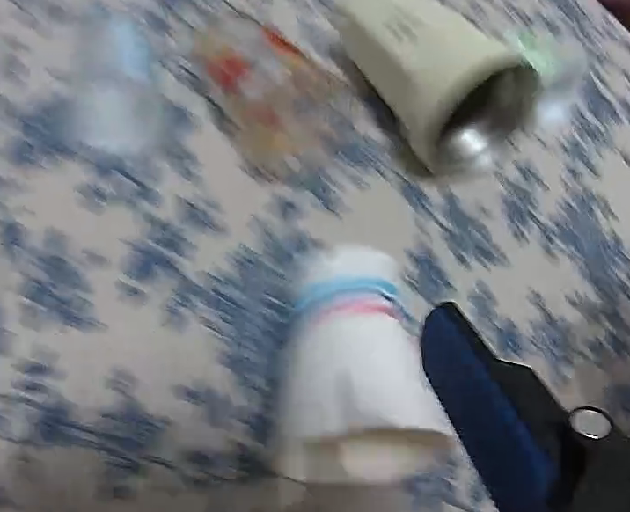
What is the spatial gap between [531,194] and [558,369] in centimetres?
12.8

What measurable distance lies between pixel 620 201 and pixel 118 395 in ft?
1.211

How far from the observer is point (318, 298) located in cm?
22.1

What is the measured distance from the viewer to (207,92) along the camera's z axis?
34.1 centimetres

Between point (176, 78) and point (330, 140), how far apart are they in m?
0.113

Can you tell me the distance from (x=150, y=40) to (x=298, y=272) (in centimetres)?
21.5

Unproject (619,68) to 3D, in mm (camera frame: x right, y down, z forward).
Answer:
(345, -183, 504)

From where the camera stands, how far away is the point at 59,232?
0.848 ft

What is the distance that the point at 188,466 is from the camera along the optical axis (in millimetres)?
213

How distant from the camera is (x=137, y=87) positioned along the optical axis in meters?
0.263

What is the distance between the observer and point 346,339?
0.661ft

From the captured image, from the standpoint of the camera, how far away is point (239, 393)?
0.238 metres

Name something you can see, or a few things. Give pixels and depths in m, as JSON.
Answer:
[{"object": "white paper cup", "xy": [354, 372], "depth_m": 0.191}]

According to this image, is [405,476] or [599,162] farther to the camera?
[599,162]

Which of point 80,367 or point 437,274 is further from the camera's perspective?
point 437,274

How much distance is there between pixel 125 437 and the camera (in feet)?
0.698

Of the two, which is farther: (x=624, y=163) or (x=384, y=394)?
(x=624, y=163)

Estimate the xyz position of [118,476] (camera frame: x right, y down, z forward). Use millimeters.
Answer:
(-76, 95, 203)
